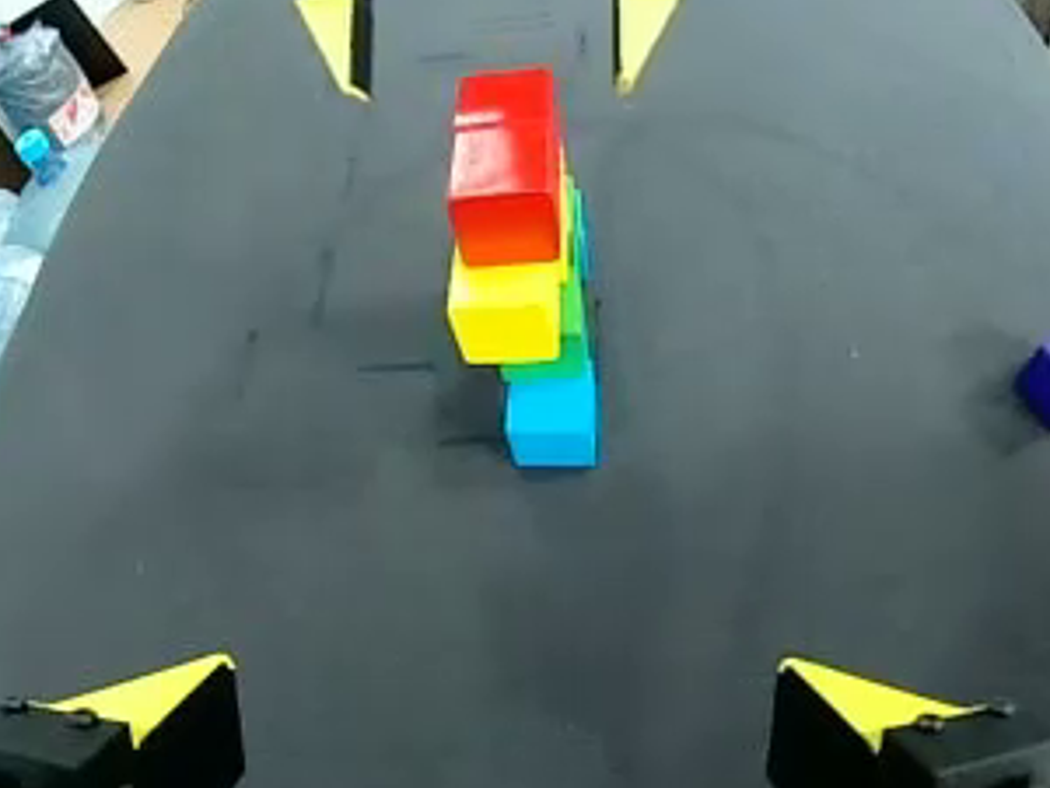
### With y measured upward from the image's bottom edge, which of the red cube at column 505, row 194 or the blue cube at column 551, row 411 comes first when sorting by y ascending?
The blue cube

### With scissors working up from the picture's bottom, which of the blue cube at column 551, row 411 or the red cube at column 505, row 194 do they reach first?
The blue cube

